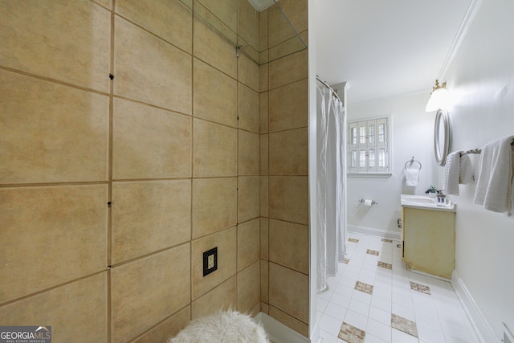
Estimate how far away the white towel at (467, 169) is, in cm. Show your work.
Opposite edges: (467, 153), (465, 184)
True span ≈ 24.1 cm
Span in pixels = √((467 − 465)² + (184 − 153)²) = 31 px
Focal length ≈ 180 px
Depth = focal length × true span / span in pixels = 180 × 24.1 / 31 = 139.9 cm
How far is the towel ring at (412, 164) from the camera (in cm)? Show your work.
Opposite edges: (404, 165), (421, 165)
True span ≈ 26.4 cm
Span in pixels = 421 − 404 = 17 px
Depth = focal length × true span / span in pixels = 180 × 26.4 / 17 = 279.5 cm
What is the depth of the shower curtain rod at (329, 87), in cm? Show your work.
Opposite edges: (315, 76), (343, 101)
True span ≈ 35.5 cm
Span in pixels = √((343 − 315)² + (101 − 76)²) = 38 px
Depth = focal length × true span / span in pixels = 180 × 35.5 / 38 = 168.2 cm
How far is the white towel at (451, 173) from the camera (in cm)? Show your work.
Opposite edges: (453, 152), (451, 195)
True span ≈ 34.9 cm
Span in pixels = √((453 − 451)² + (195 − 152)²) = 43 px
Depth = focal length × true span / span in pixels = 180 × 34.9 / 43 = 146.1 cm
